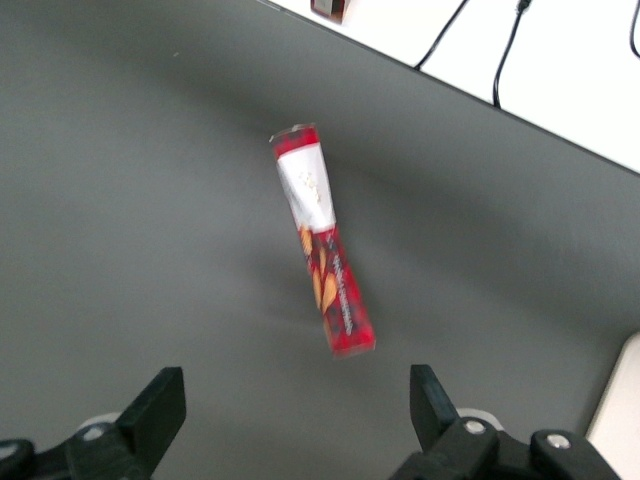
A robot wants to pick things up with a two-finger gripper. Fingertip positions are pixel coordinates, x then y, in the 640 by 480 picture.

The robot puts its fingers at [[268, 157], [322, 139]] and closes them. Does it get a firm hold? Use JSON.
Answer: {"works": false, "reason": "off_balance"}

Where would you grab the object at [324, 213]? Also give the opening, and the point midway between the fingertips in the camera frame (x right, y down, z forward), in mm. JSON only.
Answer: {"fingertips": [[295, 250], [348, 234]], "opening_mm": 55, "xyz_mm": [-1, -3, 379]}

